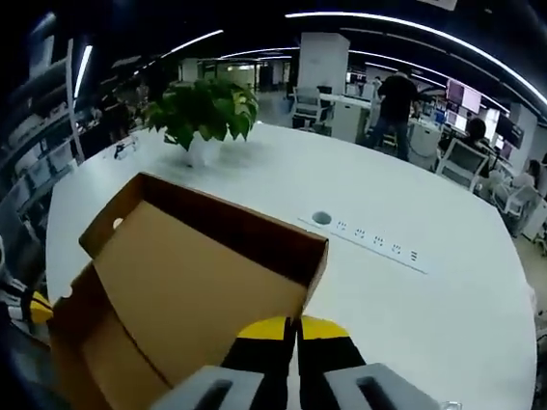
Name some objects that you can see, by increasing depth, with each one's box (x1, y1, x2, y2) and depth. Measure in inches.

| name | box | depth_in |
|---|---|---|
| green potted plant | [145, 79, 259, 166] | 18.1 |
| white desk | [320, 94, 371, 110] | 101.0 |
| office chair | [292, 88, 327, 126] | 111.5 |

